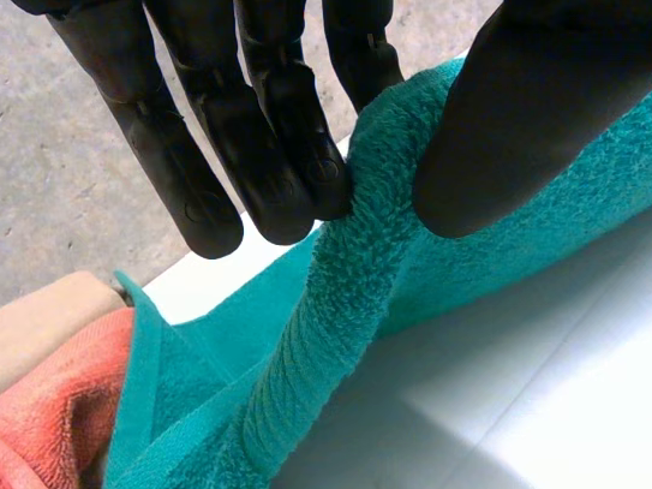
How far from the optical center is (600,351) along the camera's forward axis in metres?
0.199

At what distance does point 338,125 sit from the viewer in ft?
2.472

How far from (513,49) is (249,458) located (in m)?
0.154

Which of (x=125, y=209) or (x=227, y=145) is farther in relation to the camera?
(x=125, y=209)

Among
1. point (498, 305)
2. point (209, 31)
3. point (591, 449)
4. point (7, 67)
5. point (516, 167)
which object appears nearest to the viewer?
point (516, 167)

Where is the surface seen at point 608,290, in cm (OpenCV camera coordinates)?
(13.7, 2.2, 22.4)

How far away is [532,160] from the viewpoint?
7.5cm

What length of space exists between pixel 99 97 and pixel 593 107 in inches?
25.28

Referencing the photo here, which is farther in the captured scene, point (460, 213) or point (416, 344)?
point (416, 344)

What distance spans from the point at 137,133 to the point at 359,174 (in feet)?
0.175

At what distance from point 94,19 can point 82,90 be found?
57.3 centimetres

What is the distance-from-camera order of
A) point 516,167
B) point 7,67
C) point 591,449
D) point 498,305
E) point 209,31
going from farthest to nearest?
point 7,67 → point 498,305 → point 591,449 → point 209,31 → point 516,167

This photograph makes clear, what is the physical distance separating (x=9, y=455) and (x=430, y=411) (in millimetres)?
183

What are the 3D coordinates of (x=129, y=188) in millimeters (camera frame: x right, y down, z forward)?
(-264, -76, 638)

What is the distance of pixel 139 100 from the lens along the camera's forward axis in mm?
111

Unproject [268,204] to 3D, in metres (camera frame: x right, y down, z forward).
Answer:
(-0.013, -0.009, 0.108)

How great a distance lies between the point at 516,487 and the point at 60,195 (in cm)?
61.2

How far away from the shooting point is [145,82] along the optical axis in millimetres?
109

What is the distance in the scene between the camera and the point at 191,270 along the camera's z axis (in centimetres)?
61.7

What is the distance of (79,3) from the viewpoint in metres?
0.089

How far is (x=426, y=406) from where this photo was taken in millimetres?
224

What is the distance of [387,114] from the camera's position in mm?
108

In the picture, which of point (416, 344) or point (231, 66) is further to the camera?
point (416, 344)
